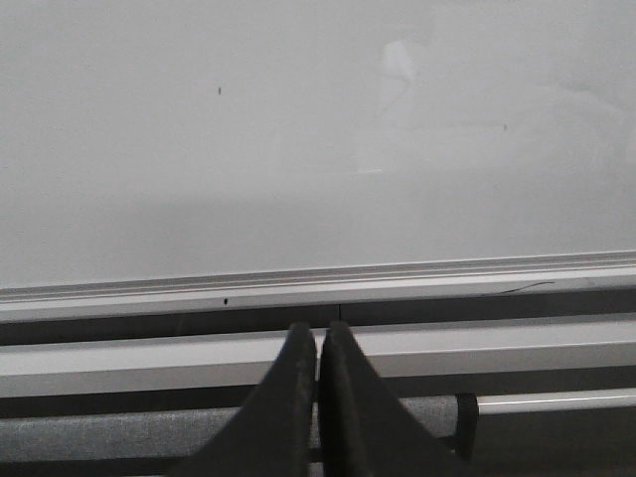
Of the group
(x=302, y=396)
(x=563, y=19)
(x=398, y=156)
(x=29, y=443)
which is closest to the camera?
(x=302, y=396)

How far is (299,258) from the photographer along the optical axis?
0.788ft

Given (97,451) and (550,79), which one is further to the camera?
(97,451)

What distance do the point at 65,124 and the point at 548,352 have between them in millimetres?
266

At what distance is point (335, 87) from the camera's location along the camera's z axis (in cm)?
18.9

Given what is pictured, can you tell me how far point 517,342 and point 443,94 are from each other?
0.504 feet

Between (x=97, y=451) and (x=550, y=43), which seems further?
(x=97, y=451)

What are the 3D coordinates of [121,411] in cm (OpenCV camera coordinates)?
(-10.8, 10.6, 27.1)

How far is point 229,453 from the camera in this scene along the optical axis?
6.4cm

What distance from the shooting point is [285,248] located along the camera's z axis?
0.776 ft

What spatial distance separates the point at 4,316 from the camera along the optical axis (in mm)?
230

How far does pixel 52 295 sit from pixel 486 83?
0.708 ft

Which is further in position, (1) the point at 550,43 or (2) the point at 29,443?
(2) the point at 29,443

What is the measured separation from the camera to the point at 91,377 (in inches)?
9.94

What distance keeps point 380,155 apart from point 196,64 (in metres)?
0.081

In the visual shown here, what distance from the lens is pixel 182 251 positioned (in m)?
0.238

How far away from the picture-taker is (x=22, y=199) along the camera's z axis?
22.0cm

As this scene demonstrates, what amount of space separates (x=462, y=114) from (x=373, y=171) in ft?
0.139

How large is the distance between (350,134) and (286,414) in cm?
14.2

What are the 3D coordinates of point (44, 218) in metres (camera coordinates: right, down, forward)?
(-0.125, 0.000, 0.226)

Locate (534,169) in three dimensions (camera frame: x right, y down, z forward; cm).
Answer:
(9.1, -2.1, 20.8)

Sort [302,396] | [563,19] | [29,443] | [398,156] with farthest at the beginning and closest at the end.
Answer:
[29,443] → [398,156] → [563,19] → [302,396]

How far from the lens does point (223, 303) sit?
0.247 meters
